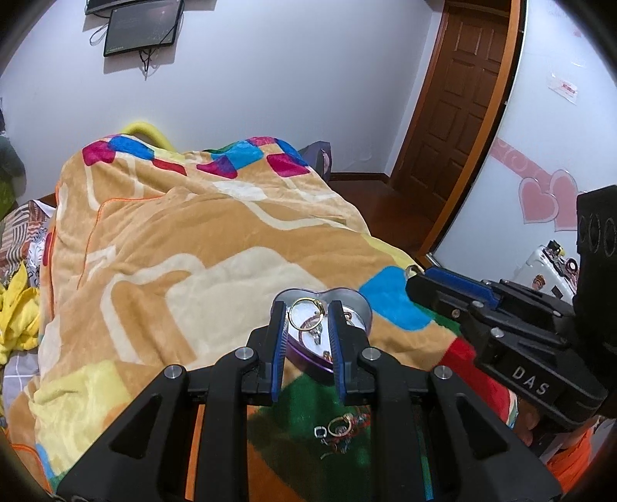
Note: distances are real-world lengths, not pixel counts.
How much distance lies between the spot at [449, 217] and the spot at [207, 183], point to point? 1116 millimetres
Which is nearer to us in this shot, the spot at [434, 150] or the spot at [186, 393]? the spot at [186, 393]
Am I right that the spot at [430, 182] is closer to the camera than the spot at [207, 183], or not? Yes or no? no
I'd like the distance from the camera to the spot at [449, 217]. 1072 millimetres
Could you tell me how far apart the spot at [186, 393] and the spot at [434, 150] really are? 2097 millimetres
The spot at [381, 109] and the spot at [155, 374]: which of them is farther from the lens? the spot at [381, 109]
